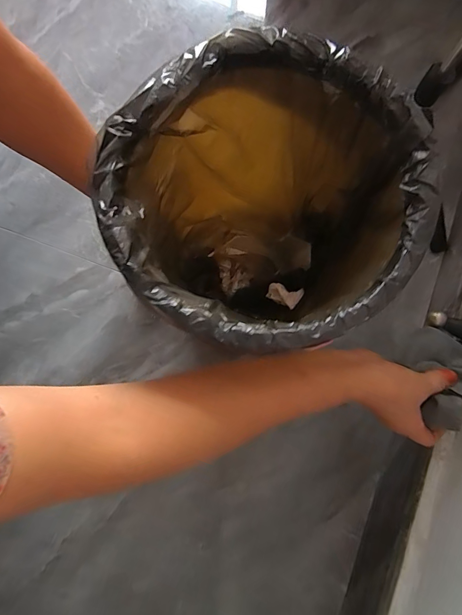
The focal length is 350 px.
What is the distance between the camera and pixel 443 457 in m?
0.421

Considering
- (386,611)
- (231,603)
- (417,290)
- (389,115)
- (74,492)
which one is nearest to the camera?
(74,492)

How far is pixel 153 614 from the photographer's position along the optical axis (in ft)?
1.650

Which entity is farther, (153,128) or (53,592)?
(53,592)

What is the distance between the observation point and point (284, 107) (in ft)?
1.085

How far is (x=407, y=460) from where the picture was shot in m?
0.443

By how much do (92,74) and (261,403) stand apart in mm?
637

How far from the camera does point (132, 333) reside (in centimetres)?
55.2

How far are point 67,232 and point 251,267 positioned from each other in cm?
30.8

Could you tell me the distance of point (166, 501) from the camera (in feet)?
1.723

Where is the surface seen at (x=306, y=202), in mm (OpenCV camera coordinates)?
(99, -138, 458)

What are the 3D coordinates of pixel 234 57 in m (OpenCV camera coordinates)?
(0.003, -0.215, 0.294)

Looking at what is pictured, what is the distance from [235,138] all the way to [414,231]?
210 millimetres

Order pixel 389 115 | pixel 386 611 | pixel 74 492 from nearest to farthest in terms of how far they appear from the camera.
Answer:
pixel 74 492 → pixel 389 115 → pixel 386 611

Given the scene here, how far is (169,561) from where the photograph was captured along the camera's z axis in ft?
1.677

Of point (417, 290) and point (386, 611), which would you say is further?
point (417, 290)

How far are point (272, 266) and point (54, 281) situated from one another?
342 mm

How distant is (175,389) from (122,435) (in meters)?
0.054

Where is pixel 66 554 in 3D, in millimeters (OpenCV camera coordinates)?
(-229, 343, 513)

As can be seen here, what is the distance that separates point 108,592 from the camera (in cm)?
50.6

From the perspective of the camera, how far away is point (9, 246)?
0.575 m

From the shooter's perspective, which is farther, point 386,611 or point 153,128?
point 386,611

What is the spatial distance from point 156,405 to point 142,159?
207mm
